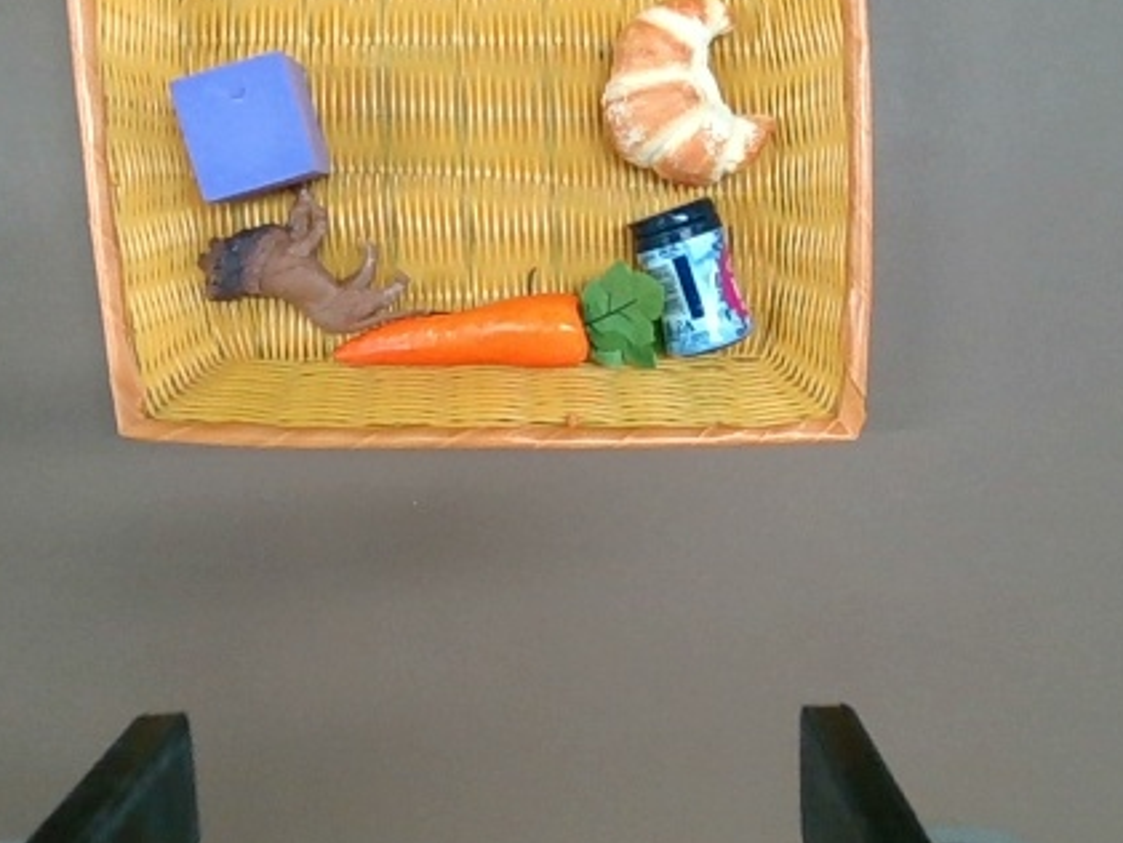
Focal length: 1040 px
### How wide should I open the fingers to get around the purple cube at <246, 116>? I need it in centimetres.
6.4 cm

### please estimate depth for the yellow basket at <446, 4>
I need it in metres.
That's 0.557 m.

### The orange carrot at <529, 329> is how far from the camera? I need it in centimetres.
Somewhere near 55.6 cm.

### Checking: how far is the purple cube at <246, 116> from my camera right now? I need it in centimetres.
About 50.7 cm.

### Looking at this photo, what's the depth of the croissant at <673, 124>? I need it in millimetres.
Maybe 533 mm.

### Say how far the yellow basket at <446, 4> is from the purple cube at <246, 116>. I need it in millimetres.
Estimated: 127 mm.

